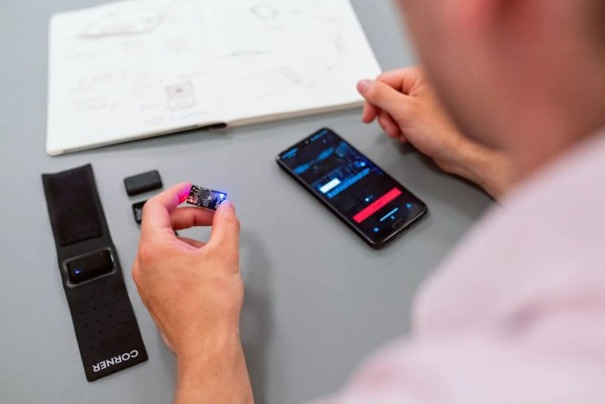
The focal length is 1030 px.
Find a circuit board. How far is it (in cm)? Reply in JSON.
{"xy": [206, 198], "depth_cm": 103.7}
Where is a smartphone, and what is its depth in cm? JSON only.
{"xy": [352, 187], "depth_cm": 108.1}
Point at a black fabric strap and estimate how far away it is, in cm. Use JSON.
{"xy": [91, 276], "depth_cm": 103.2}
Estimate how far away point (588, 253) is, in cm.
68.0
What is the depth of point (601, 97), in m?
0.71
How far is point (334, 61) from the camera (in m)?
1.21
